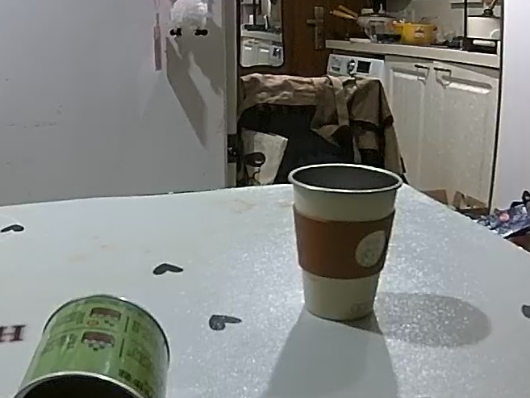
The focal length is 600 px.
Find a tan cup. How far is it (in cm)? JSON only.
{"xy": [344, 207], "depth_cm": 40.3}
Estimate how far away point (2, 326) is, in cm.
44.1
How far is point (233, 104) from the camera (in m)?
1.385
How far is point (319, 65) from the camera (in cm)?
334.3
